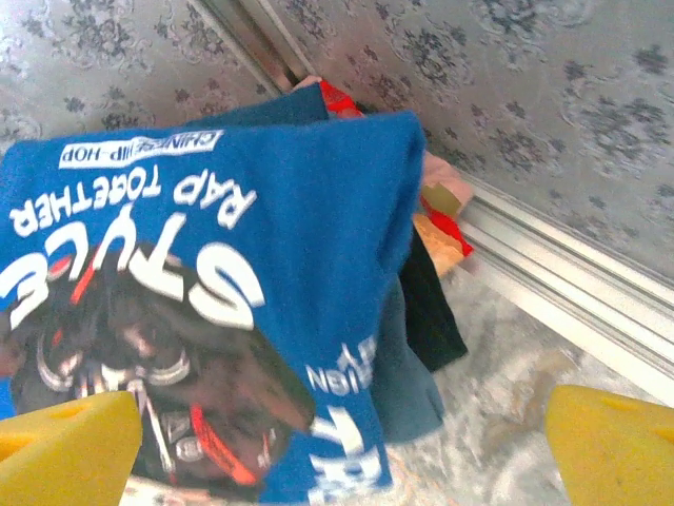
How far away from the viewer does the royal-blue t-shirt located at (210, 273) sit? Report lengths in m. Format: JSON -> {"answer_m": 0.147}
Can you estimate how far the royal-blue t-shirt located at (210, 273) is from the spot at (423, 238)? Report lengths in m. Format: JSON -> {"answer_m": 0.171}
From the camera's point of view, how much farther is the darker blue tee located at (404, 368) than the spot at (68, 399)? Report lengths in m. Format: JSON -> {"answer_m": 0.042}
What's the camera depth reading for the spot at (150, 50)? Report lengths in m. Format: JSON -> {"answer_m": 0.324}
Where along the depth axis is the spot at (447, 372), counting from the camera? Report lengths in m. Format: JSON -> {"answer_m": 0.284}
Say the depth of the spot at (345, 420). Report lengths in m. Format: JSON -> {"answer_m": 0.141}
